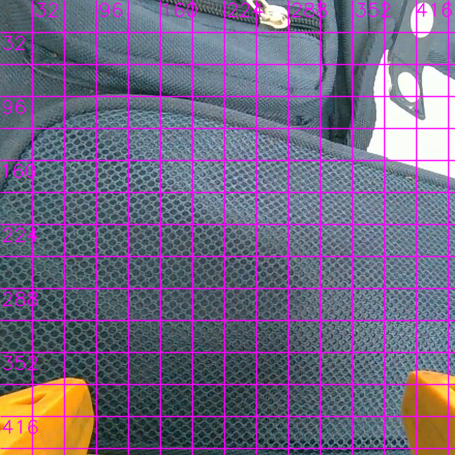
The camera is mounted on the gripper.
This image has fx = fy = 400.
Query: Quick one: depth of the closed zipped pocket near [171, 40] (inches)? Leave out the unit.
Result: 5.6
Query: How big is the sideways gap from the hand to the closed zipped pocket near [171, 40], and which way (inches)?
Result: left by 1.0
